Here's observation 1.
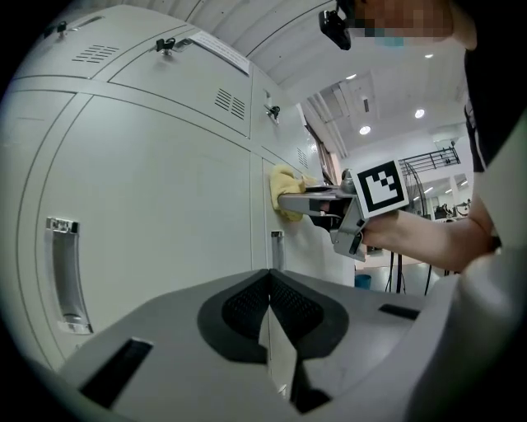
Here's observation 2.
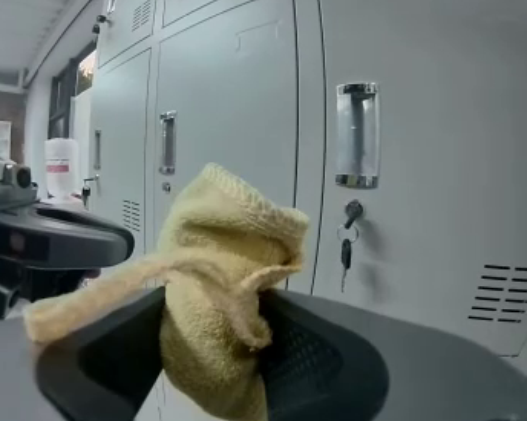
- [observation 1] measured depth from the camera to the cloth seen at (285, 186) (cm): 22.3
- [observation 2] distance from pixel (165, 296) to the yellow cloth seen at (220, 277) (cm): 2.5
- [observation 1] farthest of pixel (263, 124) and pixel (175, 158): pixel (263, 124)
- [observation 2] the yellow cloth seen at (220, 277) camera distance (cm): 8.0
